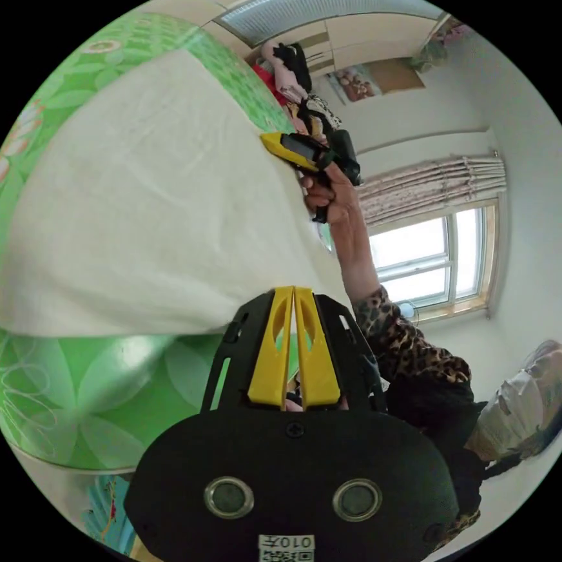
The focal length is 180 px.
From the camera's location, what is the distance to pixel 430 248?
241.1 centimetres

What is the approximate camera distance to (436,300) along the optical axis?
269.6 cm

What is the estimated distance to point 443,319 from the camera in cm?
259.2

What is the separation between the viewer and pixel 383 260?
9.278 ft

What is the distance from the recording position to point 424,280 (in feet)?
8.742

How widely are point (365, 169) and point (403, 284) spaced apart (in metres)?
2.098

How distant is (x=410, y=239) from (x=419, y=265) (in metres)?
0.521

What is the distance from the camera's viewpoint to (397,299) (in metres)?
3.012

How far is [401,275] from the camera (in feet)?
8.896

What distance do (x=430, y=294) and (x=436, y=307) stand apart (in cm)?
27.6

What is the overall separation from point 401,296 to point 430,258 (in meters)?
0.899

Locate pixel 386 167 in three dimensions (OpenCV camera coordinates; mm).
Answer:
(1268, -1412, 1748)

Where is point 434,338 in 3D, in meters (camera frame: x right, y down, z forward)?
(2.785, 1.012, 2.469)

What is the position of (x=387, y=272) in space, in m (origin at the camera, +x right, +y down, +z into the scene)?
(1.872, -0.174, 2.886)

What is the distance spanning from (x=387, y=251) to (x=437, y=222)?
38.91 inches

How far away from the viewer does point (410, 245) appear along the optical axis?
2.523 meters

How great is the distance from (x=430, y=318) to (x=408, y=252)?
52.02 inches

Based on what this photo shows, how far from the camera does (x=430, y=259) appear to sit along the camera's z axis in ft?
8.158
